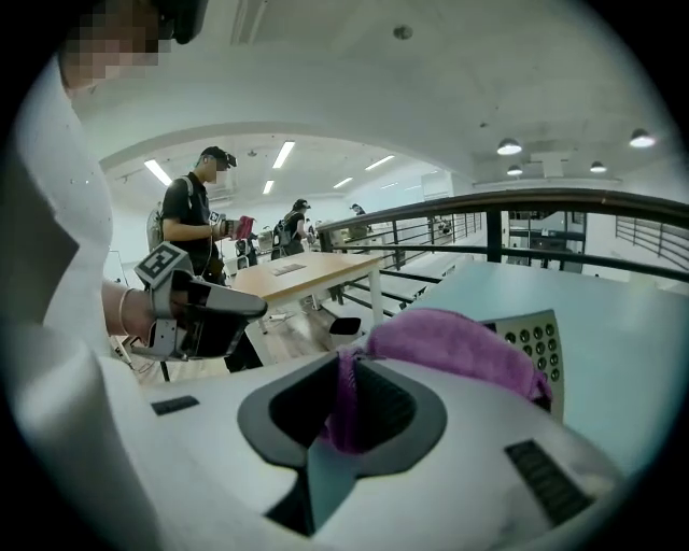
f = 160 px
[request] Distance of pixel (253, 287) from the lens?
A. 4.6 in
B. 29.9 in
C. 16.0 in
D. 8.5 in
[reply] B. 29.9 in
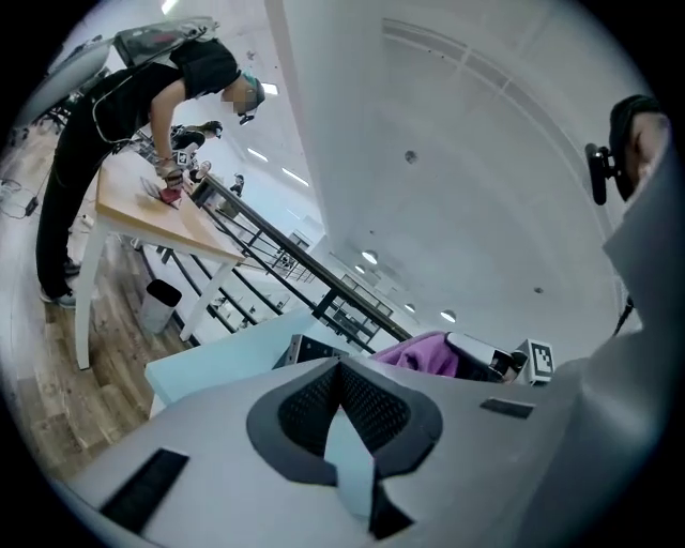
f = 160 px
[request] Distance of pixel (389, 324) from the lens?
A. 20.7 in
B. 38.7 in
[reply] B. 38.7 in
